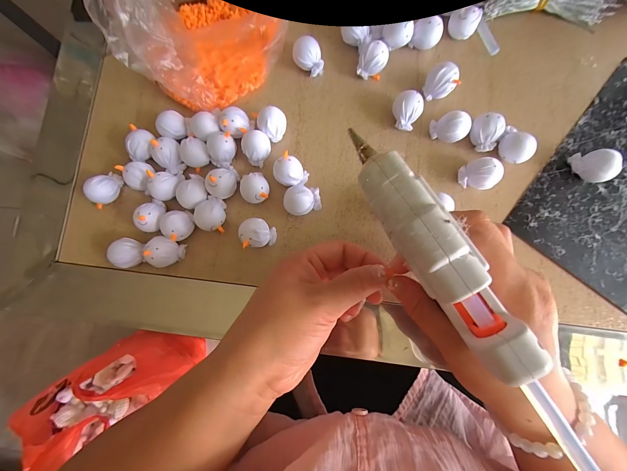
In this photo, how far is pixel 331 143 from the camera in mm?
258

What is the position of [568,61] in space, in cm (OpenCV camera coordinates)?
(24.3, -16.6, 25.9)

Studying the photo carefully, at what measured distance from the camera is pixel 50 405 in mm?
723

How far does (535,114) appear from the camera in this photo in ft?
0.826

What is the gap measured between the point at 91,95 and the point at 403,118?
0.309 m

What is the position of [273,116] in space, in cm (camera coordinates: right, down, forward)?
(-3.5, -10.4, 23.8)

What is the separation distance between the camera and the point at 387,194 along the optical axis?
0.124 meters

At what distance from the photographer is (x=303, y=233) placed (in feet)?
0.814

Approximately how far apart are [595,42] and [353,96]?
235 mm

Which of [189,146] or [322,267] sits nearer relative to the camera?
[322,267]

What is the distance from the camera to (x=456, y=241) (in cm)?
11.0

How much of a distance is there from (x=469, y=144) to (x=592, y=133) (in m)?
0.108

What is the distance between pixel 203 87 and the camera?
0.241 meters

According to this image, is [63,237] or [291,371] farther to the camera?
[63,237]

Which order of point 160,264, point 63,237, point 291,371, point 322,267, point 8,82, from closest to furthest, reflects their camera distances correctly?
point 291,371 < point 322,267 < point 160,264 < point 63,237 < point 8,82

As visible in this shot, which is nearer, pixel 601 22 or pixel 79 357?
pixel 601 22

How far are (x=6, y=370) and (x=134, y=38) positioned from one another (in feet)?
4.486

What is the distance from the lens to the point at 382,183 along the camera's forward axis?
127 millimetres

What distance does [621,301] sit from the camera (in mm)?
225

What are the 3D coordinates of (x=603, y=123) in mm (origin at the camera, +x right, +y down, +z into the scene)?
(263, -102, 246)

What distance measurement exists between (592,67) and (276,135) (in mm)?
303

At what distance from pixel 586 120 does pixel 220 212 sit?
34.1 centimetres

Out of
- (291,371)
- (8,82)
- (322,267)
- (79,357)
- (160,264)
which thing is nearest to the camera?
(291,371)
